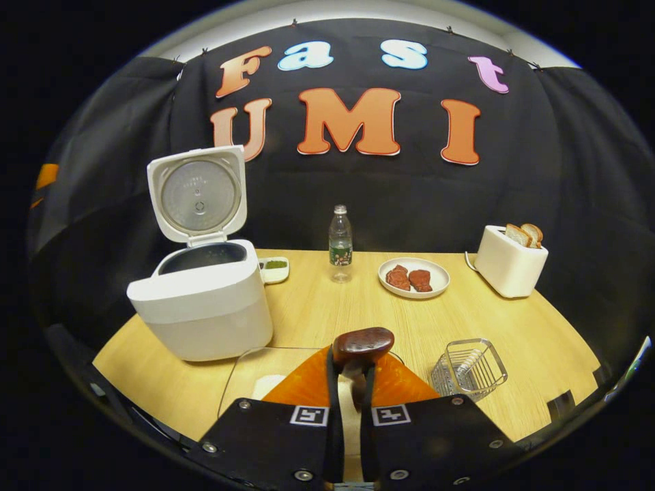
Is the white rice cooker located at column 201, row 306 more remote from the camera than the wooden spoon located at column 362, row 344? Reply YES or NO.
YES.
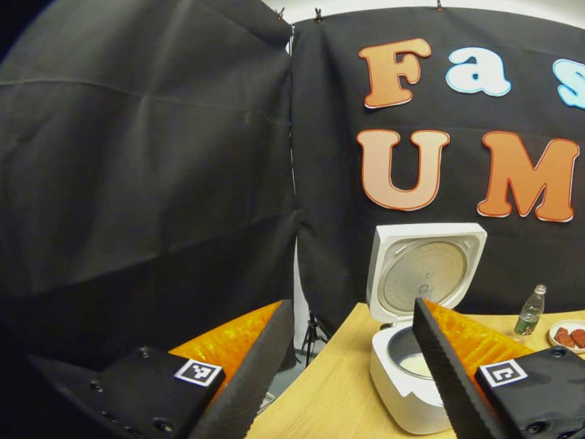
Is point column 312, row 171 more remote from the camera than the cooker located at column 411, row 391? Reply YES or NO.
YES.
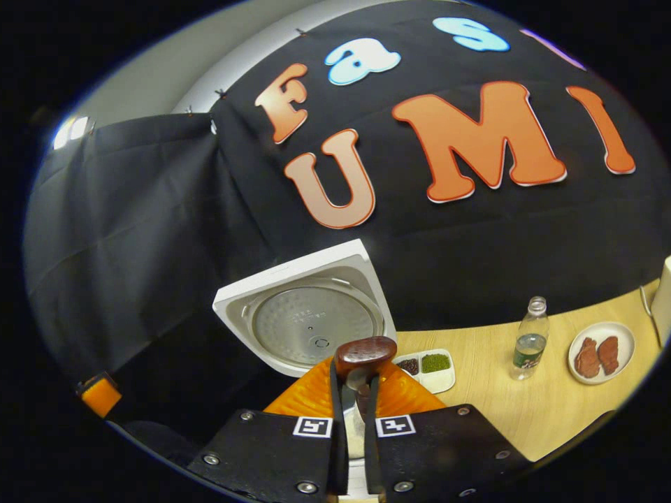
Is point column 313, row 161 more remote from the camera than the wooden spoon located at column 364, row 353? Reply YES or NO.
YES.
